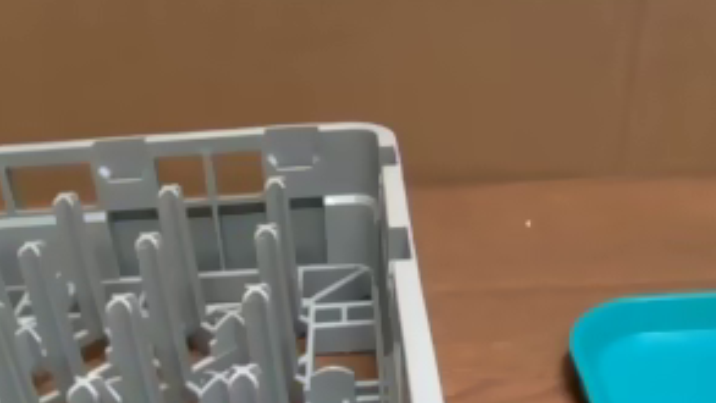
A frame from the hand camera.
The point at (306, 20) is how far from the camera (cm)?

It's 58.3cm away.

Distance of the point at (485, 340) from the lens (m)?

It's roughly 0.426m from the lens.

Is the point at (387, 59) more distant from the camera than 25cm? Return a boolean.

True

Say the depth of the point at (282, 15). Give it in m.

About 0.583m.

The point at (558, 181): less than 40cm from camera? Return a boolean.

False

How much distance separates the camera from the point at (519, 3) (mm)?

Approximately 568mm.

